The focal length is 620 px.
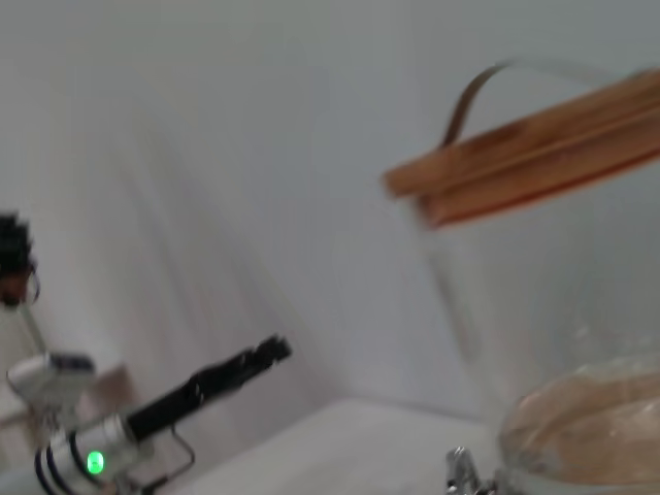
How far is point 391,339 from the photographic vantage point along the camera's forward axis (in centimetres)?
89.5

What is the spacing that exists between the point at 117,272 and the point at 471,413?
1.162m

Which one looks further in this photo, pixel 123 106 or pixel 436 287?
pixel 123 106

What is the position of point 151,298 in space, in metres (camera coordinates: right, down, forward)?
(-0.462, 0.122, 1.558)

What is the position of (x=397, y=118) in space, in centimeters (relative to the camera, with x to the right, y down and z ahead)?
(7.1, -15.5, 73.9)

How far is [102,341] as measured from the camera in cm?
200.7

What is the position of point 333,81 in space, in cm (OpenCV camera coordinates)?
(-0.5, -21.5, 80.2)

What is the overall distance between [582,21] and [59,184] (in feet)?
5.279

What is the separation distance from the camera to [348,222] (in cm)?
87.7

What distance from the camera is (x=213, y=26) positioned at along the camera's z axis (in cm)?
96.2

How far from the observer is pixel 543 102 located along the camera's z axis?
58.0 centimetres

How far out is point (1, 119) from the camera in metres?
1.929

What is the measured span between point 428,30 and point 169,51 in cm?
58.8

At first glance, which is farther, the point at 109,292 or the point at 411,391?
the point at 109,292

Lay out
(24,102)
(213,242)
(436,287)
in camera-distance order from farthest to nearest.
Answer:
1. (24,102)
2. (213,242)
3. (436,287)

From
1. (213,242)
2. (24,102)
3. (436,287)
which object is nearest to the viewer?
(436,287)

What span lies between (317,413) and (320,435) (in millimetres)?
93

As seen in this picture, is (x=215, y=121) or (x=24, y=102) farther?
(x=24, y=102)

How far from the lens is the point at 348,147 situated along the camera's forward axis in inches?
32.43

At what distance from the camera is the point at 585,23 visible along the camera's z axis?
53.0 centimetres

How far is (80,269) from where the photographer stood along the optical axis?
75.36 inches

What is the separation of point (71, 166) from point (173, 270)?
1.667ft

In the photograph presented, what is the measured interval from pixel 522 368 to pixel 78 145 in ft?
4.173
